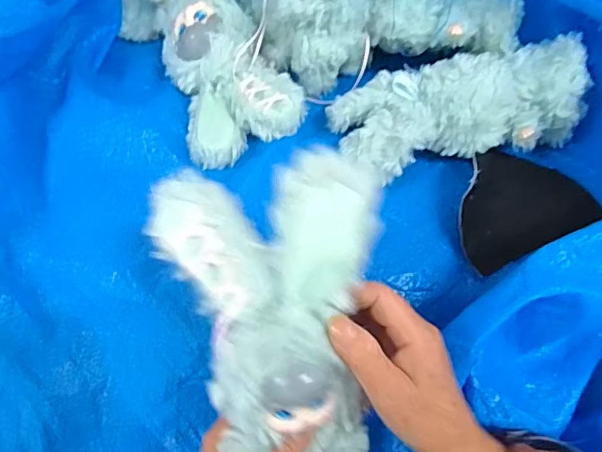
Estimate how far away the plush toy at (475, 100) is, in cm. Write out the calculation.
Edge pixels: (333, 131), (591, 75)
Physical size: about 23.9 cm
Size in the image = sqrt((591 - 333)^2 + (131 - 75)^2) = 264 px
Focal length: about 490 px
Depth = focal length * physical size / size in the image = 490 * 23.9 / 264 = 44.4 cm
